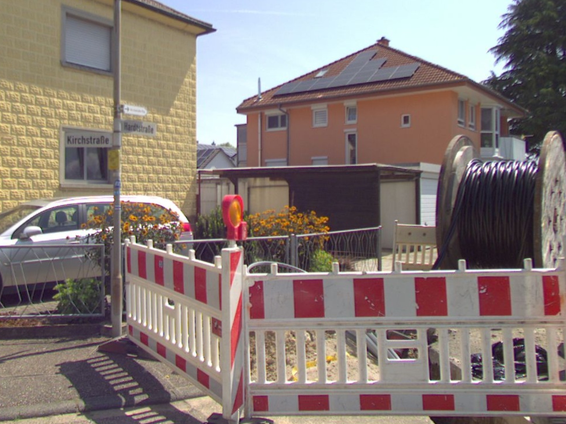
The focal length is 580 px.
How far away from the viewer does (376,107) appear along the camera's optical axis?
31106 millimetres

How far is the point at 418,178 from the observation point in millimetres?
17216

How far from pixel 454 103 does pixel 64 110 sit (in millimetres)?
21365

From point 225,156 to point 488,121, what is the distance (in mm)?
29948

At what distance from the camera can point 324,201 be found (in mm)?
15549

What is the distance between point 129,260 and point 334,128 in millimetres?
27635

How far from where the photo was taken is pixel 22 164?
39.9ft

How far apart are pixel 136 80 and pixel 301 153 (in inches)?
742

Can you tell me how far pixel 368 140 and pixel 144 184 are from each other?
18023 millimetres

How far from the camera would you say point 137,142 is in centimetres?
1529

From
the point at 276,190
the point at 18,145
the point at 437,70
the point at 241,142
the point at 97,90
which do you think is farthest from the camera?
the point at 241,142

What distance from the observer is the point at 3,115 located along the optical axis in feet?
38.4

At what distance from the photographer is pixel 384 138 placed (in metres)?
30.9

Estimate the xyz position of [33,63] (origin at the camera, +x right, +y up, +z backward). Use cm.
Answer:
(-567, 330, -1237)

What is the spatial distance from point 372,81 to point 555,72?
66.9 ft

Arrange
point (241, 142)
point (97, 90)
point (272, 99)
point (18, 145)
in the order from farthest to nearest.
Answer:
point (241, 142) → point (272, 99) → point (97, 90) → point (18, 145)

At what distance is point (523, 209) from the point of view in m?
8.50

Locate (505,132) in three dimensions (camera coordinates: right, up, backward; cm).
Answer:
(1346, 482, -3861)

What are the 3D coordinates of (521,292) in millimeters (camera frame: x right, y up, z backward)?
(3969, -1321, -10829)

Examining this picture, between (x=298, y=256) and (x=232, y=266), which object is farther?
(x=298, y=256)

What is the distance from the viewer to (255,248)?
7754 mm

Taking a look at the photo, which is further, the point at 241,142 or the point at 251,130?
the point at 241,142

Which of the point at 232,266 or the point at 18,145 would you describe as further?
the point at 18,145
